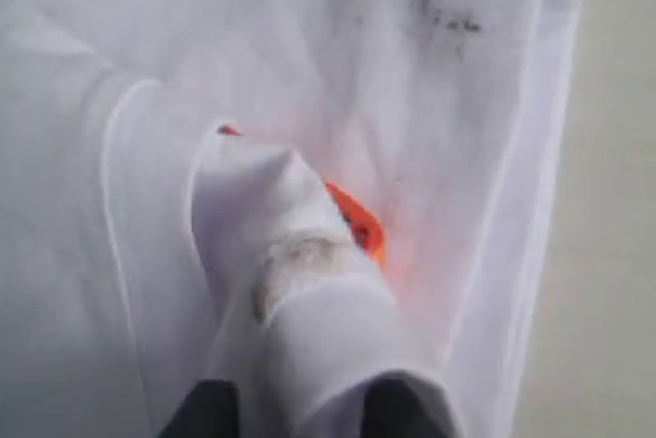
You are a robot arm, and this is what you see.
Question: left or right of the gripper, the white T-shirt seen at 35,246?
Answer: Left, no doubt.

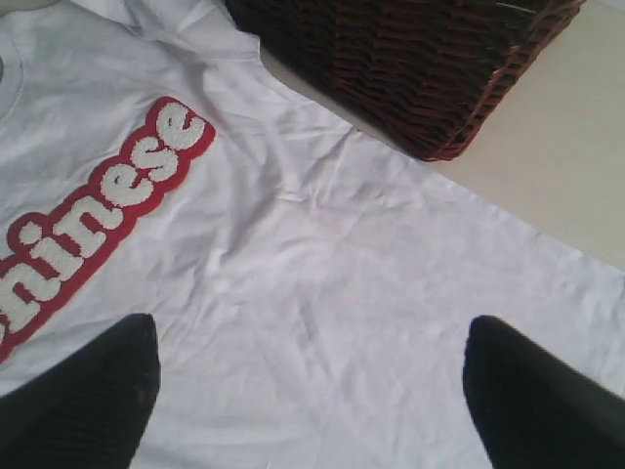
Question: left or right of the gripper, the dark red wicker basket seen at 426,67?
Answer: Right, no doubt.

